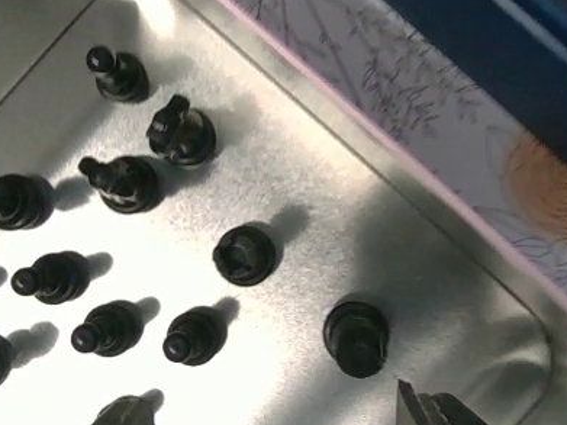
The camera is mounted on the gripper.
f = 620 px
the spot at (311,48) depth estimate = 194 mm.
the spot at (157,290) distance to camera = 189 mm.
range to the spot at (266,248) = 176 mm.
